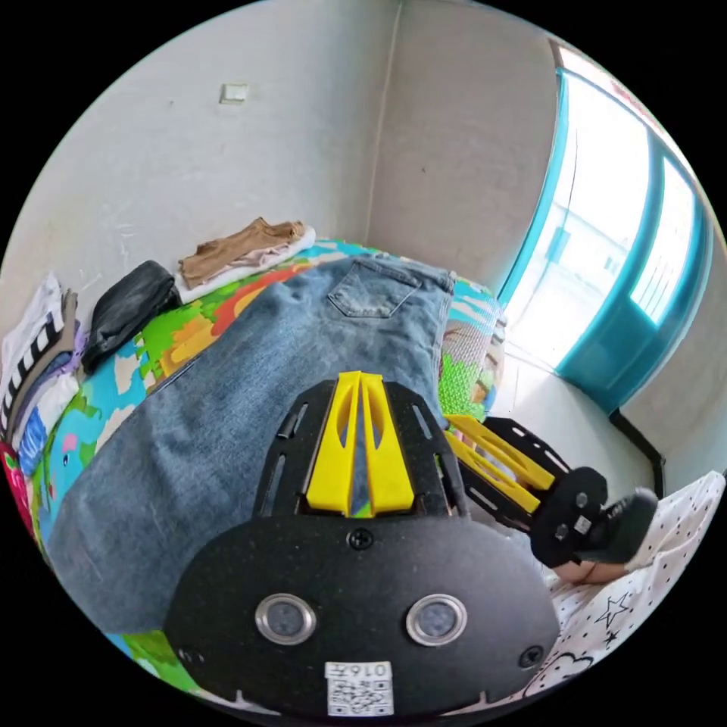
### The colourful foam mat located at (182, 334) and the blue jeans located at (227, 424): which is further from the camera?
the colourful foam mat

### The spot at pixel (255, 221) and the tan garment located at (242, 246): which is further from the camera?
the spot at pixel (255, 221)

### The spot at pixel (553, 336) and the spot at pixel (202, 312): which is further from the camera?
the spot at pixel (553, 336)

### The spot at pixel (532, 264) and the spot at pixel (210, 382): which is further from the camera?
the spot at pixel (532, 264)

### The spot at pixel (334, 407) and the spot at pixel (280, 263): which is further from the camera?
the spot at pixel (280, 263)

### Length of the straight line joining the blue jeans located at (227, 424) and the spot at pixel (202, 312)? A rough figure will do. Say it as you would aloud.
three hundred ninety-three millimetres

